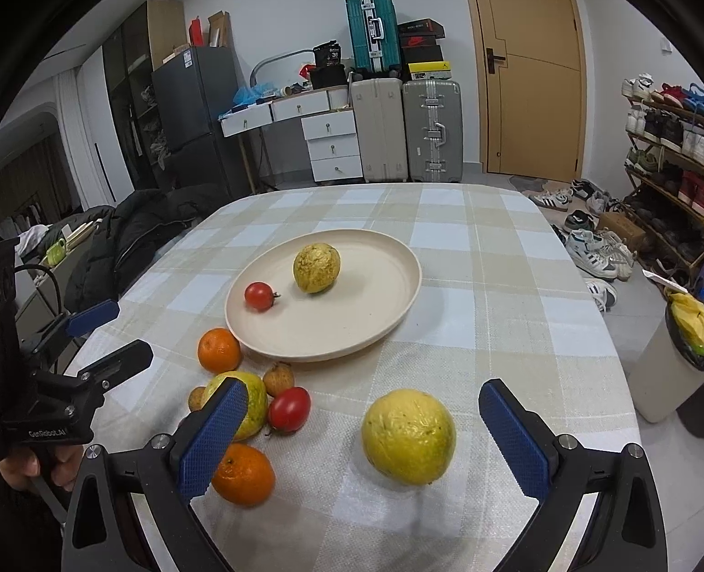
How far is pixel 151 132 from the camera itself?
1845 mm

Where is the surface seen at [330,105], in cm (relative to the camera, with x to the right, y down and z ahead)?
(-15.2, -118.6, 155.9)

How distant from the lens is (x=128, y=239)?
24.69 inches

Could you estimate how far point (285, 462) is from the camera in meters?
0.161

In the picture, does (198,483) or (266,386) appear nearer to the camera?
(198,483)

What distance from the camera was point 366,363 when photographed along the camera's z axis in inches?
8.63

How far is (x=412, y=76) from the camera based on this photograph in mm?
1418

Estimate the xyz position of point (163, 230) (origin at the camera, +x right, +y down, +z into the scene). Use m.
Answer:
(-0.615, -0.190, 0.757)

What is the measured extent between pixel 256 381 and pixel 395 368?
0.106m

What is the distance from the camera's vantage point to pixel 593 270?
2.765 feet

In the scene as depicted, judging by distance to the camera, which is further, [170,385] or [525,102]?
[525,102]

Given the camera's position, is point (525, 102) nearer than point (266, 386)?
No

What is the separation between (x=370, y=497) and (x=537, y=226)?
1.371 feet

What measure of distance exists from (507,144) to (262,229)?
219.7 centimetres

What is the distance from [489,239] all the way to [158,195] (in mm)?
1012

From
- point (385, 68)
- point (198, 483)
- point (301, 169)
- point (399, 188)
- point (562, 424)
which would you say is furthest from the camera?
point (301, 169)

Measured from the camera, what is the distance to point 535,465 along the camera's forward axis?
5.5cm

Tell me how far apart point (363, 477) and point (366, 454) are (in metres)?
0.031

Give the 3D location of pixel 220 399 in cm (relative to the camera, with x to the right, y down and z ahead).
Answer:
(-4.7, 3.9, 8.6)

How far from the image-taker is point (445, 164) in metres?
1.635

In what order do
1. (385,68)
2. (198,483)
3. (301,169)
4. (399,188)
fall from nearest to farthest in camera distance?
1. (198,483)
2. (399,188)
3. (385,68)
4. (301,169)

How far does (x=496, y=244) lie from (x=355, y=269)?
0.187 meters

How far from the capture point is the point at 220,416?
0.081 metres
